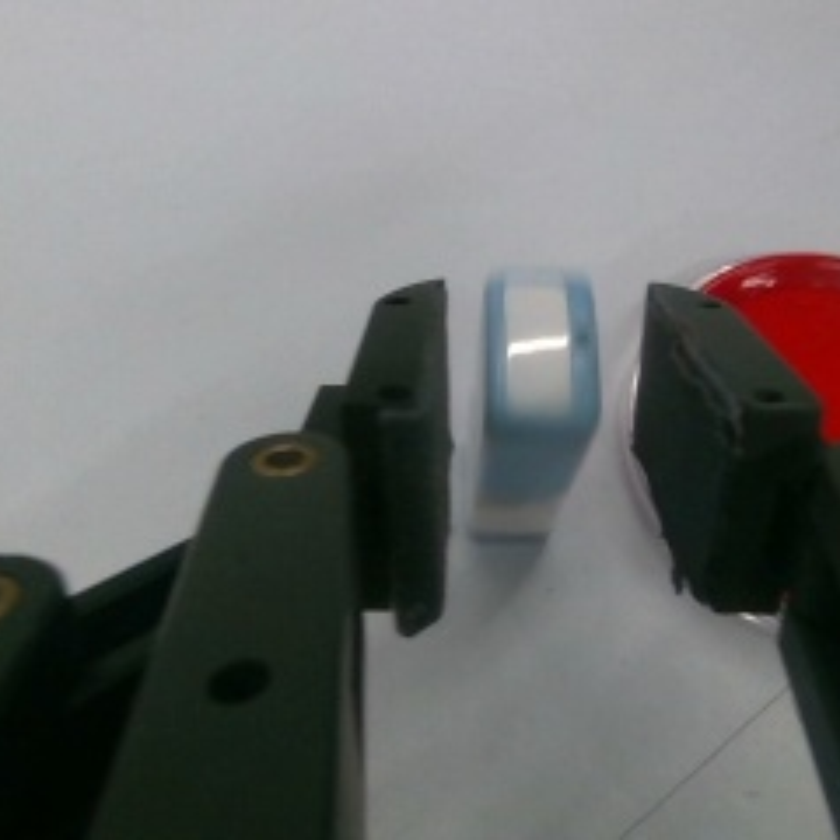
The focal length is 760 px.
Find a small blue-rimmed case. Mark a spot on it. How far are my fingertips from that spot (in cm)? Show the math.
Where the fingertips would meet: at (527, 387), depth ≈ 10.8 cm
Small blue-rimmed case: at (540, 372), depth ≈ 10.0 cm
Ahead = object depth - fingertip depth = 10.0 - 10.8 = -0.8 cm
Right of the fingertips ≈ 0.1 cm
Down from the fingertips ≈ -0.2 cm
Distance = √(ahead² + right² + down²) = √((-0.8)² + 0.1² + (-0.2)²) = 0.8 cm
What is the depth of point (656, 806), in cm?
12.7
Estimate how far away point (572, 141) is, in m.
0.19
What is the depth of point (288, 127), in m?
0.18
